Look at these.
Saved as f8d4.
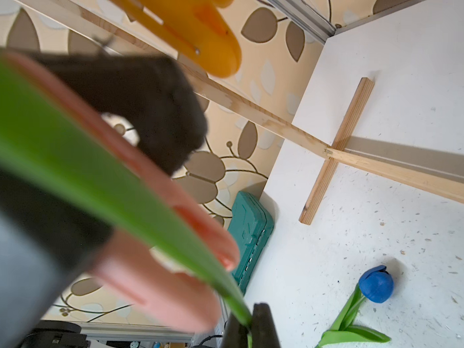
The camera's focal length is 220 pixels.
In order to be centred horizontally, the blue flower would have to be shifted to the left.
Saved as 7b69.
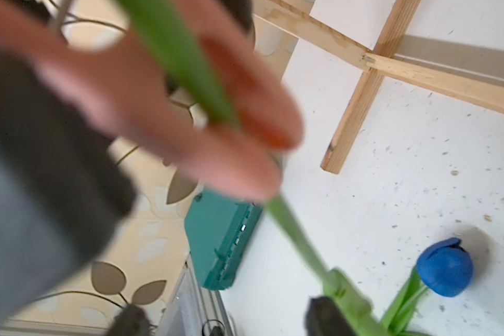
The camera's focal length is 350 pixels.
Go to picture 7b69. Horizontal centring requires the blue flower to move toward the left.
